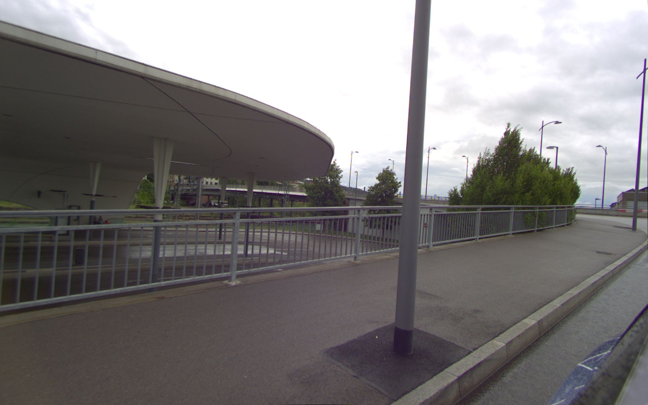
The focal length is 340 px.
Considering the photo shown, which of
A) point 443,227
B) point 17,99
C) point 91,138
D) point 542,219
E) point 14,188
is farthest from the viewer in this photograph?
point 14,188

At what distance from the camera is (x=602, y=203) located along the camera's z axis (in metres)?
42.8

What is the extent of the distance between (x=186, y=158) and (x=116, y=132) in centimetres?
747

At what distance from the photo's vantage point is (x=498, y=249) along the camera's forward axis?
7997 mm

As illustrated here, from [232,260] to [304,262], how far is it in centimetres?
590

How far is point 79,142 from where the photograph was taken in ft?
55.0

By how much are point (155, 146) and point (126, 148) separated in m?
6.26

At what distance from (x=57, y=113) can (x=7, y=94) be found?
1629mm

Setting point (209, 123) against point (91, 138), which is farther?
point (91, 138)

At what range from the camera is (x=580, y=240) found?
10780 mm

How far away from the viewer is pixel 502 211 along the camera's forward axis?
10.5 meters

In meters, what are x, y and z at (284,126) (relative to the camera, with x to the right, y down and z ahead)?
(-1.32, -2.60, 12.50)

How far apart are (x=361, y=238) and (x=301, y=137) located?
125 feet

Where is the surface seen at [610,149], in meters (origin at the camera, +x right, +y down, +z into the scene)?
(37.03, -6.10, 42.73)

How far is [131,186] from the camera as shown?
1583 inches

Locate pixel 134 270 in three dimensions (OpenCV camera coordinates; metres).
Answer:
(-11.21, 4.16, 20.26)

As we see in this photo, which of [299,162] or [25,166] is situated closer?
[299,162]

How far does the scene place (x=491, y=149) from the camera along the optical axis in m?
13.7

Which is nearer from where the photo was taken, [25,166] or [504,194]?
[504,194]

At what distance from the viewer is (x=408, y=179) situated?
2.89 meters

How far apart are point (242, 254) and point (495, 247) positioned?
22428 millimetres

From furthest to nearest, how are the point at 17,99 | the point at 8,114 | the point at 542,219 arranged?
1. the point at 542,219
2. the point at 8,114
3. the point at 17,99

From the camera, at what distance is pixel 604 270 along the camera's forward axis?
6.61 m
